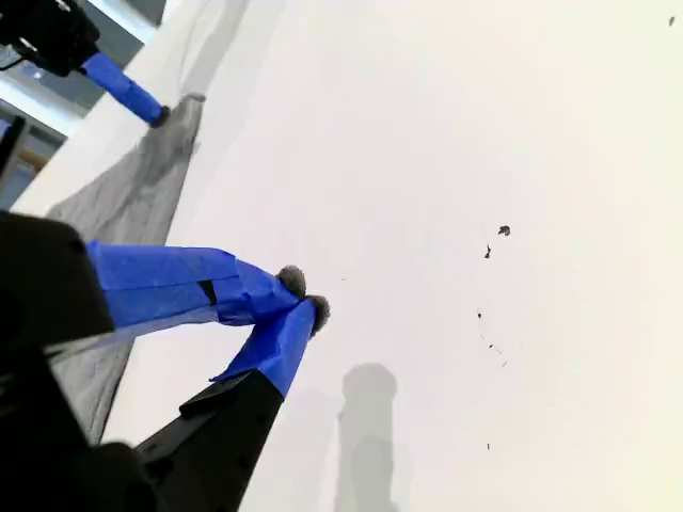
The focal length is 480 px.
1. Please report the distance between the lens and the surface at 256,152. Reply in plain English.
Seen from the camera, the surface at 256,152 lies at a depth of 0.314 metres.
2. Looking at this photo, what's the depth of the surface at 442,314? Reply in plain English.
From the lens, the surface at 442,314 is about 0.157 metres away.
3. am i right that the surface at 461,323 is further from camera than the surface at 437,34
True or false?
false
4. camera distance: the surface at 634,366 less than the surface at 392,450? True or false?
true
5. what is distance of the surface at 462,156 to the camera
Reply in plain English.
From the viewpoint of this photo, the surface at 462,156 is 0.183 metres away.
